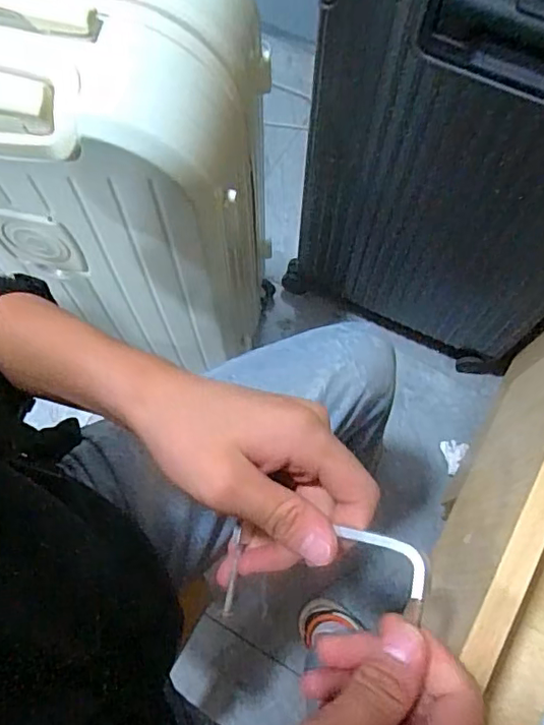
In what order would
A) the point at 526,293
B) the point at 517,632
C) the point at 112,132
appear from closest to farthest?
the point at 517,632, the point at 112,132, the point at 526,293

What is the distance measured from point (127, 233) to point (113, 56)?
0.528 feet

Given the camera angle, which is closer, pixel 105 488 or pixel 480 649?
pixel 480 649

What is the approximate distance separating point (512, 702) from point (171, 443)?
29.6 centimetres

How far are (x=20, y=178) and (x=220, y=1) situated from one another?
0.789ft

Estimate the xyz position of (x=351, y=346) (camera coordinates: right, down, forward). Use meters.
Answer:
(0.081, -0.012, 0.578)

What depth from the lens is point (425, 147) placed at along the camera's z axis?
2.310 ft

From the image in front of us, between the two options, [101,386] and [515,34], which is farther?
[515,34]

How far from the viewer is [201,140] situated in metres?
0.518

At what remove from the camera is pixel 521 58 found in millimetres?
553

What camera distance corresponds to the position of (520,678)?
36.3cm

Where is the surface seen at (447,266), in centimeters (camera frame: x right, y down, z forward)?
(27.0, -14.0, 87.7)

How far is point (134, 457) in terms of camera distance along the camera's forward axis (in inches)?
19.81

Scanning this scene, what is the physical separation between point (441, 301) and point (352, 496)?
753mm

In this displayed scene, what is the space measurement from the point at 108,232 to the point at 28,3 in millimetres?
197

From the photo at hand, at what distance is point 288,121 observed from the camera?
1276 mm

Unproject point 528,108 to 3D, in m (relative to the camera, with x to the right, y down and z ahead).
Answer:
(0.258, -0.251, 0.586)

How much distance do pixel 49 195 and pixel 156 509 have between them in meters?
0.318

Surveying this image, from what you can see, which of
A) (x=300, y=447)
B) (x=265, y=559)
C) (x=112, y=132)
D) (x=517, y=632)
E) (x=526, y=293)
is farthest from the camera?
(x=526, y=293)

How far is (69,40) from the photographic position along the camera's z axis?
1.570 ft

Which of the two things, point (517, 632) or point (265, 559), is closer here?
point (265, 559)

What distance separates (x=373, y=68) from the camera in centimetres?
65.6

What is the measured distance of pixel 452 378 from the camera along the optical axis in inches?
42.19
